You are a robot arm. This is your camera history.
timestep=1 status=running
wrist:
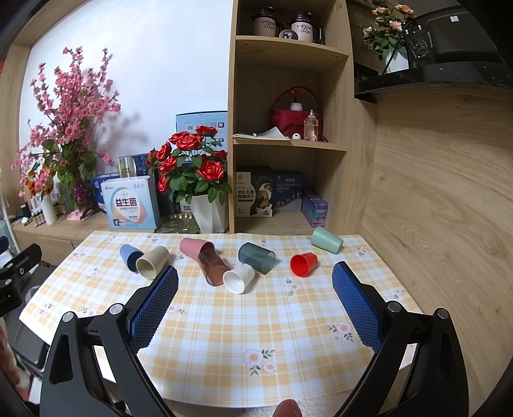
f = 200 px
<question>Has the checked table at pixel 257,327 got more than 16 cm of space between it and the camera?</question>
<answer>Yep.</answer>
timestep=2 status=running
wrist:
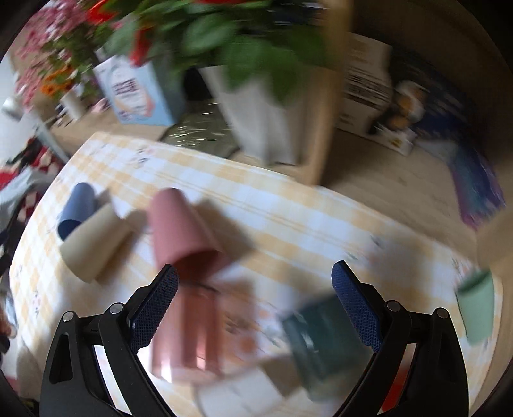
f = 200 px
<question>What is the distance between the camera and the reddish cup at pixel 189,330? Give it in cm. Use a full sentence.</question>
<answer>Along the camera's viewing axis, the reddish cup at pixel 189,330 is 18.5 cm out.</answer>
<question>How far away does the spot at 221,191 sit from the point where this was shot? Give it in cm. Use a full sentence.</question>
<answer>The estimated depth of the spot at 221,191 from the camera is 28.5 cm.</answer>
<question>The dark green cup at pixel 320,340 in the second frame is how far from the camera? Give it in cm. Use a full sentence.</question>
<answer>In camera coordinates, the dark green cup at pixel 320,340 in the second frame has a depth of 17.1 cm.</answer>
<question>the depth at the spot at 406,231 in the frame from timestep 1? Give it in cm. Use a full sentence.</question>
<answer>From where the picture was taken, the spot at 406,231 in the frame from timestep 1 is about 49.0 cm away.</answer>
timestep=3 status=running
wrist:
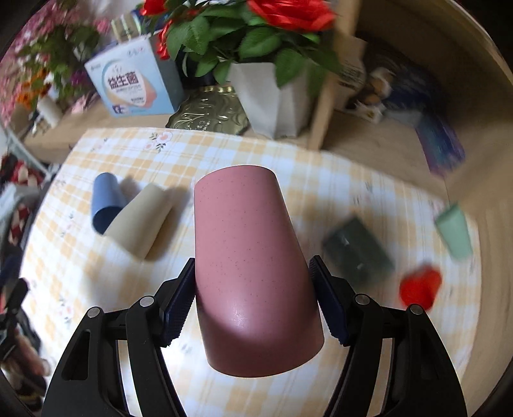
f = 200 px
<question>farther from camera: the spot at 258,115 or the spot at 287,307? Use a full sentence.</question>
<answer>Measured from the camera, the farther of the spot at 258,115 and the spot at 287,307 is the spot at 258,115.</answer>
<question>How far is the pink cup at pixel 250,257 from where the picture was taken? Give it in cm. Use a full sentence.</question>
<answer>The distance from the camera to the pink cup at pixel 250,257 is 9.0 cm.</answer>
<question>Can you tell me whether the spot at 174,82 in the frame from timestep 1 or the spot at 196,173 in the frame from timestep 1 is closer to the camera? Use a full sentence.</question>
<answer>Comparing the spot at 174,82 in the frame from timestep 1 with the spot at 196,173 in the frame from timestep 1, the nearer to the camera is the spot at 196,173 in the frame from timestep 1.</answer>
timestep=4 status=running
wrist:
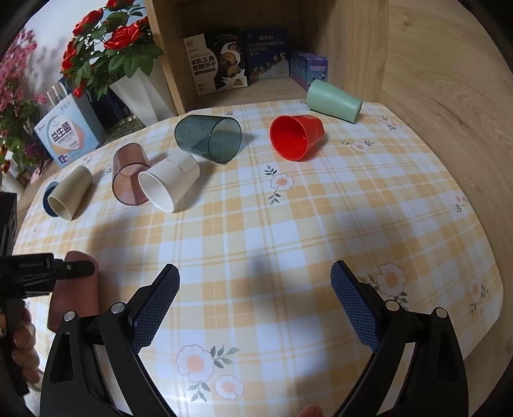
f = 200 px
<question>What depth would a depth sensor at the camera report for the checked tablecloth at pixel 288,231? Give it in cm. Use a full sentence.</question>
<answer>The depth of the checked tablecloth at pixel 288,231 is 21.6 cm.</answer>
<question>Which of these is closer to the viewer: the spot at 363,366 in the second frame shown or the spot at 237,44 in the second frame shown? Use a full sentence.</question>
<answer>Between the spot at 363,366 in the second frame shown and the spot at 237,44 in the second frame shown, the one more in the foreground is the spot at 237,44 in the second frame shown.</answer>
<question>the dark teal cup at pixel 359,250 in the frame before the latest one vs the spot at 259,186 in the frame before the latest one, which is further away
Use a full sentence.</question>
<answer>Of the dark teal cup at pixel 359,250 in the frame before the latest one and the spot at 259,186 in the frame before the latest one, the more distant from the viewpoint is the dark teal cup at pixel 359,250 in the frame before the latest one.</answer>
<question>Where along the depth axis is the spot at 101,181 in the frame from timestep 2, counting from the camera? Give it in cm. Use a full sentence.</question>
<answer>From the lens, the spot at 101,181 in the frame from timestep 2 is about 33.1 cm away.</answer>
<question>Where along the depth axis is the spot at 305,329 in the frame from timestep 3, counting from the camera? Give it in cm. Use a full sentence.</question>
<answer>The spot at 305,329 in the frame from timestep 3 has a depth from the camera of 8.1 cm.</answer>
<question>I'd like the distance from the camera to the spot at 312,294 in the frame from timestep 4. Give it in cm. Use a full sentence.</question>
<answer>The estimated depth of the spot at 312,294 in the frame from timestep 4 from the camera is 17.1 cm.</answer>
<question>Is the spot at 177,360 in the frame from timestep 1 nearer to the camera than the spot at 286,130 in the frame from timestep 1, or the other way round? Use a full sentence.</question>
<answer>Out of the spot at 286,130 in the frame from timestep 1 and the spot at 177,360 in the frame from timestep 1, closest to the camera is the spot at 177,360 in the frame from timestep 1.</answer>
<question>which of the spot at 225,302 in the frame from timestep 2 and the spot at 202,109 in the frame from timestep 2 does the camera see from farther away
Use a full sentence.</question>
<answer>Of the spot at 225,302 in the frame from timestep 2 and the spot at 202,109 in the frame from timestep 2, the camera is farther from the spot at 202,109 in the frame from timestep 2.</answer>
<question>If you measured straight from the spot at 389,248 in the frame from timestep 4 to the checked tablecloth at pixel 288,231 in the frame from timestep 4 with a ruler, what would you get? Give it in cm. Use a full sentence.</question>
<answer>The straight-line distance between the spot at 389,248 in the frame from timestep 4 and the checked tablecloth at pixel 288,231 in the frame from timestep 4 is 12.4 cm.</answer>
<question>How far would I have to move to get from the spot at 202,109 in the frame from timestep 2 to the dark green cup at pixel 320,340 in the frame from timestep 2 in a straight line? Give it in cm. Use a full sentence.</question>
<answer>From the spot at 202,109 in the frame from timestep 2 to the dark green cup at pixel 320,340 in the frame from timestep 2 it is 54.7 cm.</answer>
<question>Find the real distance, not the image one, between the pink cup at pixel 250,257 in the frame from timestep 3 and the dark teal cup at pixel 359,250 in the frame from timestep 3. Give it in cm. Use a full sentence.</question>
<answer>Taking depth into account, the pink cup at pixel 250,257 in the frame from timestep 3 and the dark teal cup at pixel 359,250 in the frame from timestep 3 are 18.2 cm apart.</answer>
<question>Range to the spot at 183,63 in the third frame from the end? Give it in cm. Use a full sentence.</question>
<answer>The spot at 183,63 in the third frame from the end lies at roughly 18.0 cm from the camera.</answer>
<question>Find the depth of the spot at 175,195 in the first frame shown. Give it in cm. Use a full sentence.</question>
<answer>The spot at 175,195 in the first frame shown is at a depth of 69.6 cm.</answer>
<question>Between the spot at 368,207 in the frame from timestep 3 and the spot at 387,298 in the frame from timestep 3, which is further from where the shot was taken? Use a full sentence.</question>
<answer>Comparing how far the spot at 387,298 in the frame from timestep 3 and the spot at 368,207 in the frame from timestep 3 are from the camera, the farther is the spot at 368,207 in the frame from timestep 3.</answer>
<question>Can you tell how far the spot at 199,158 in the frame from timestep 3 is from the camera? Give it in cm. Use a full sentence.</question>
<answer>The spot at 199,158 in the frame from timestep 3 appears at a camera distance of 35.4 cm.</answer>
